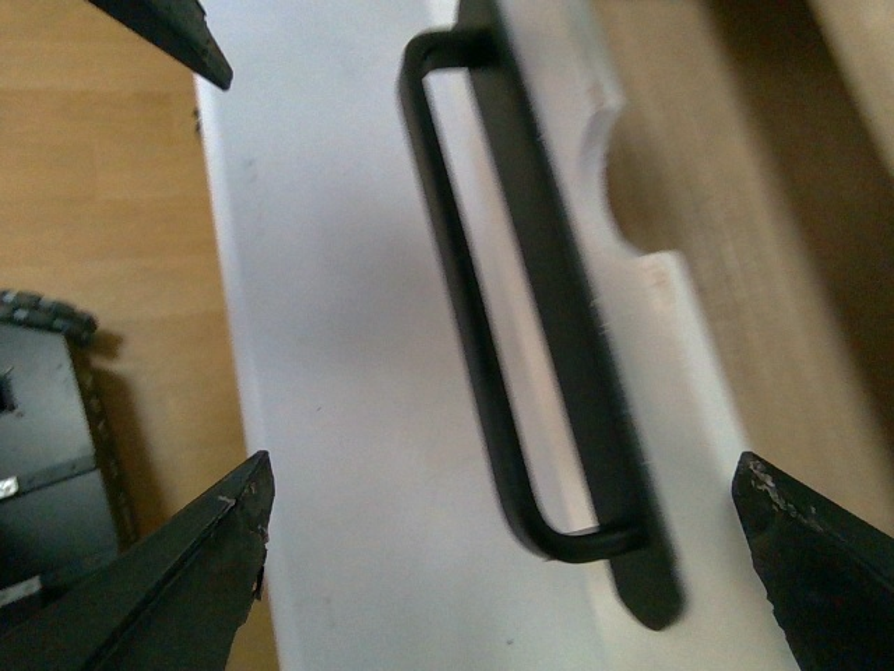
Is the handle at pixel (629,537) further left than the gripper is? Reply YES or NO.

NO

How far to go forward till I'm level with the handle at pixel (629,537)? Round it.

The handle at pixel (629,537) is 2 centimeters ahead.

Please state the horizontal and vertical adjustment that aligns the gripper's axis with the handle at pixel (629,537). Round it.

Move the gripper 4 centimeters to the right and 5 centimeters down.

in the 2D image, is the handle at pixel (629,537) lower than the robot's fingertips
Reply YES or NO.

YES.

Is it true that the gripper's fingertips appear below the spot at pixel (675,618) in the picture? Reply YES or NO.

NO.

